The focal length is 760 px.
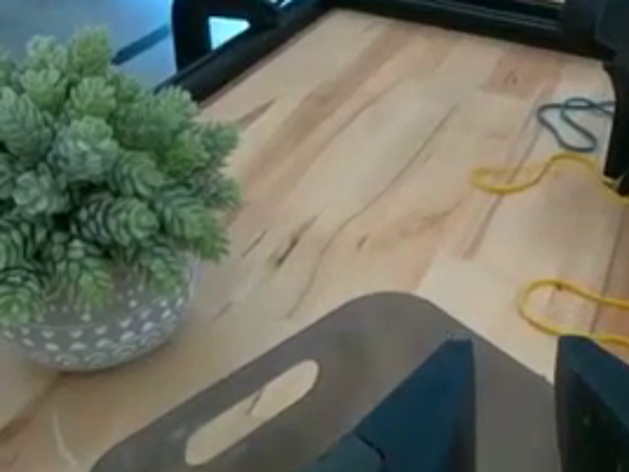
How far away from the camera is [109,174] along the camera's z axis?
32.0 cm

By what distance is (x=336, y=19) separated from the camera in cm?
73.4

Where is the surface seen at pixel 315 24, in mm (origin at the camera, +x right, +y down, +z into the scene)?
(4, -198, 724)

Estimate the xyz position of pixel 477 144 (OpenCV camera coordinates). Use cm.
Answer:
(11.9, -6.7, 54.3)

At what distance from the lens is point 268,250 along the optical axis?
45.4cm

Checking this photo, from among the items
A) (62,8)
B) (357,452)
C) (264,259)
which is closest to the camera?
(357,452)

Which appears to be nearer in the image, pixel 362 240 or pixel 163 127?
pixel 163 127

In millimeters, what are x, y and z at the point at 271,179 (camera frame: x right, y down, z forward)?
(-26, -37, 515)

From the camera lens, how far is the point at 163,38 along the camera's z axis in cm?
288.0

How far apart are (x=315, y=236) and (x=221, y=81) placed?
0.712 ft

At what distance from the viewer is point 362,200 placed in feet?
1.613

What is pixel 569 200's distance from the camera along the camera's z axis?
1.585 ft

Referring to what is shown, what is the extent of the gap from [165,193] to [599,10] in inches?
11.55

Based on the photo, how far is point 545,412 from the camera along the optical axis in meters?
0.258

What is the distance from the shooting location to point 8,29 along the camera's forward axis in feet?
9.598

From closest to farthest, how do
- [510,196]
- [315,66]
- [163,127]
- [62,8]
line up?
[163,127]
[510,196]
[315,66]
[62,8]

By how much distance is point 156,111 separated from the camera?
0.334 meters

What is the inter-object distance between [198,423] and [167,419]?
0.012 meters

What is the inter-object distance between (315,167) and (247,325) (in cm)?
15.6

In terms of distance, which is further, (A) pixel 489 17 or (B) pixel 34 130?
(A) pixel 489 17

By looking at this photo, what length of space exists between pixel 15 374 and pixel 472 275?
23.5 centimetres

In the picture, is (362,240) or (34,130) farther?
(362,240)

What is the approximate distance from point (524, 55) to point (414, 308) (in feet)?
1.469
